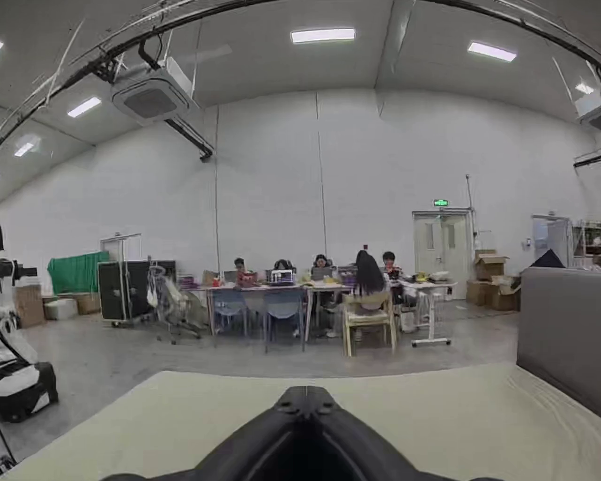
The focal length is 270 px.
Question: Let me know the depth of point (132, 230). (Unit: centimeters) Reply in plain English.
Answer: The range from the camera to point (132, 230) is 662.8 cm.

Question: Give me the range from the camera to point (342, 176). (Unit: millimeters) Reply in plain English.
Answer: Relative to the camera, point (342, 176) sits at a depth of 6103 mm.

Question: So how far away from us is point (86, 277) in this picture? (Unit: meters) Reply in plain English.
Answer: The range from the camera to point (86, 277) is 6.391 m.

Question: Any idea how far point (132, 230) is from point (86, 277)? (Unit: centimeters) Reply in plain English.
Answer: Point (132, 230) and point (86, 277) sit about 224.7 cm from each other.

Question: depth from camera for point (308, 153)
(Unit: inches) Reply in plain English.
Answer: From where the picture was taken, point (308, 153) is about 245.1 in away.

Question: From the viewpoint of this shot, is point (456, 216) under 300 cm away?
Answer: no

